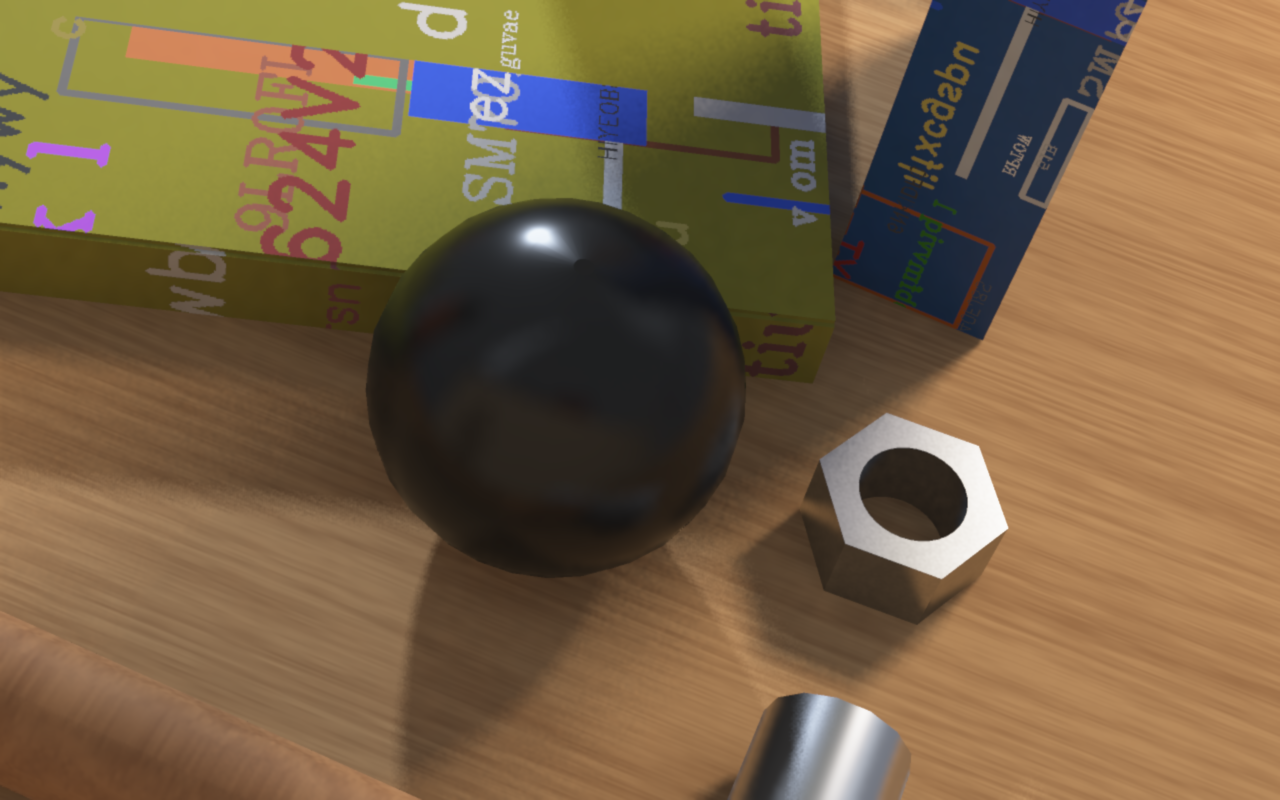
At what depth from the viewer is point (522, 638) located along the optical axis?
37.5 cm

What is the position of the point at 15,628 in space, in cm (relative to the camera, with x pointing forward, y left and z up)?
(33.4, 10.0, -3.7)

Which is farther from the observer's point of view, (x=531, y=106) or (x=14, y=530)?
(x=531, y=106)

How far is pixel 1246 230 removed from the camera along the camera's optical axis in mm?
467

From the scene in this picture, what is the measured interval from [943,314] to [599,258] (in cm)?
11.4

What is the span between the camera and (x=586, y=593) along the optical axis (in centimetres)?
38.3

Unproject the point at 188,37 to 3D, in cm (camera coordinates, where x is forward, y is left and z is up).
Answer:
(42.2, 9.1, 7.3)

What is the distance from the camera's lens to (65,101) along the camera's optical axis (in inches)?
16.00

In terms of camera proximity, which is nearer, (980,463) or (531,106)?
(980,463)

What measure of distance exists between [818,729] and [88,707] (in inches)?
4.62

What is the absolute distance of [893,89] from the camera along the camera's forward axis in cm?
47.5

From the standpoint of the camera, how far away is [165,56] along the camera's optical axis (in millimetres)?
418

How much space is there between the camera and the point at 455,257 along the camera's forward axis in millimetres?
348

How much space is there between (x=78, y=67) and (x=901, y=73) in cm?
18.4

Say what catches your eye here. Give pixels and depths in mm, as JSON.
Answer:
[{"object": "nut", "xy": [914, 480], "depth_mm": 401}]

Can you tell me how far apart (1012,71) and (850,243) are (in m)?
0.061

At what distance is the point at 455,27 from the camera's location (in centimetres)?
43.6
